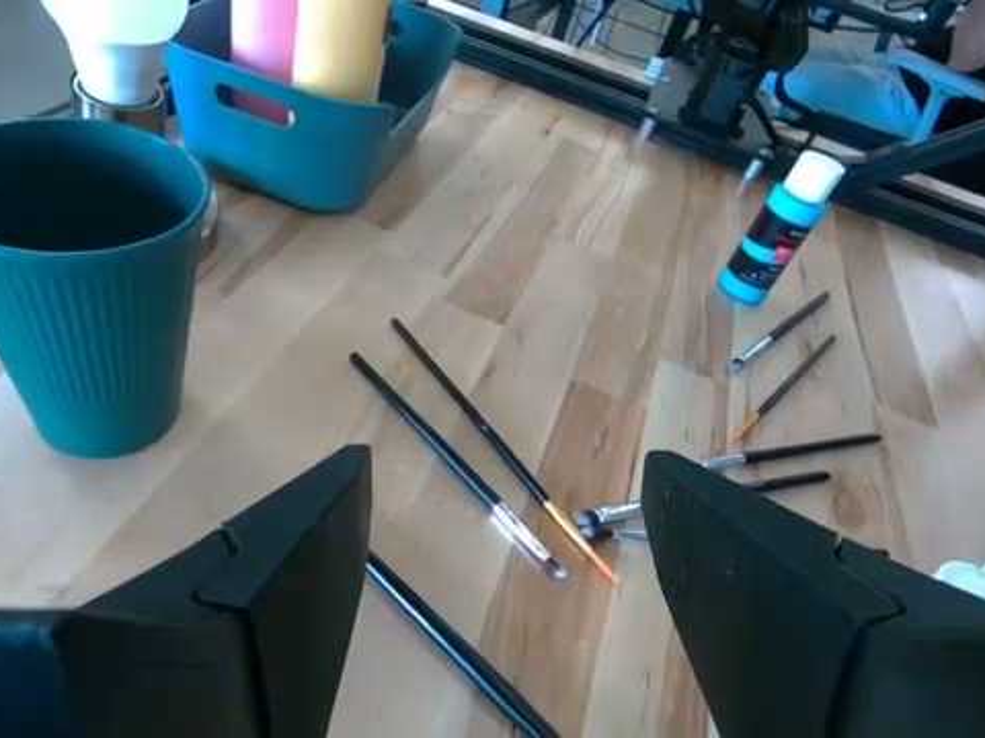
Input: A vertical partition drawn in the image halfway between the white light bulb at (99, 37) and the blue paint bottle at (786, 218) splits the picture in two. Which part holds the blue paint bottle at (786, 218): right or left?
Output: right
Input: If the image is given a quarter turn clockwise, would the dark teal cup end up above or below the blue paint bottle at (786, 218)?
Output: above
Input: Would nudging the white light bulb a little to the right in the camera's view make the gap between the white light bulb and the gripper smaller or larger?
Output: smaller
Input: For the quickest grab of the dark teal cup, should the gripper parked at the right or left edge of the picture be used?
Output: left
